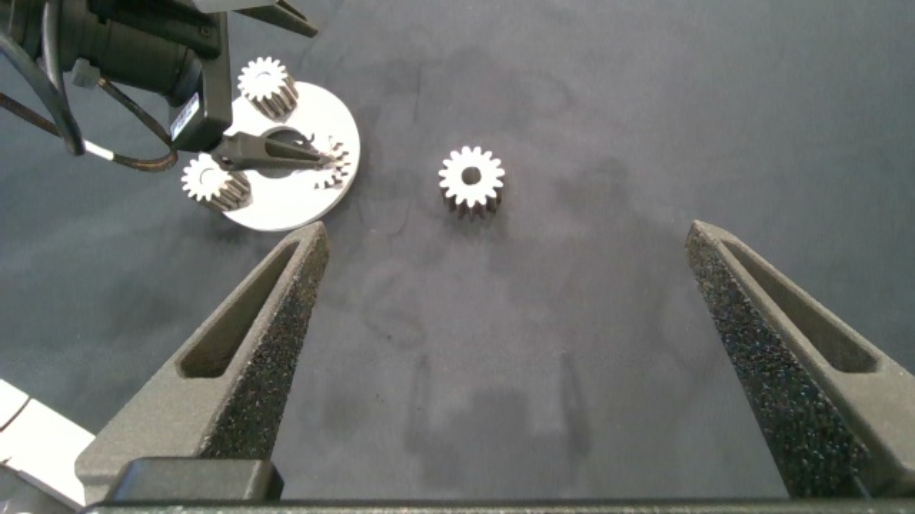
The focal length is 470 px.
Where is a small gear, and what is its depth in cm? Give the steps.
Pixel: (472, 184)
Edge pixels: (471, 150), (471, 217)
Apparent span = 217 - 150 = 67 px
Real span ≈ 5.2 cm
Distance = focal length · real span / apparent span = 470 · 5.2 / 67 = 36.5 cm
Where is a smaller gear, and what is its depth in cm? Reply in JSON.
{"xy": [215, 186], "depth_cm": 36.3}
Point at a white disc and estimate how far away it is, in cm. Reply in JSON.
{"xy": [290, 204], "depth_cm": 38.1}
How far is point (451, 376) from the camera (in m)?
0.348
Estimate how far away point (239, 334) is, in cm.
9.1
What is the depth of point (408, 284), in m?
0.367
